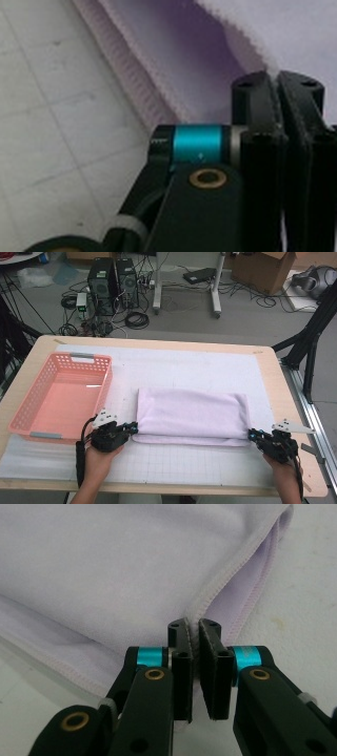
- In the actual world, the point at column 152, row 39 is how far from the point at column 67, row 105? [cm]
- 3.4 cm
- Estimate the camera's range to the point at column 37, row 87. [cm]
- 14.2 cm
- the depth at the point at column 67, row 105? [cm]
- 14.0 cm
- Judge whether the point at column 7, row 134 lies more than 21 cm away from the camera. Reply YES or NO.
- NO
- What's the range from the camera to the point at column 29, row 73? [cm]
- 14.5 cm
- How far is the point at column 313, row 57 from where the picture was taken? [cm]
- 15.9 cm
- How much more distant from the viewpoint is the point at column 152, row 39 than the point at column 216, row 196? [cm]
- 7.9 cm
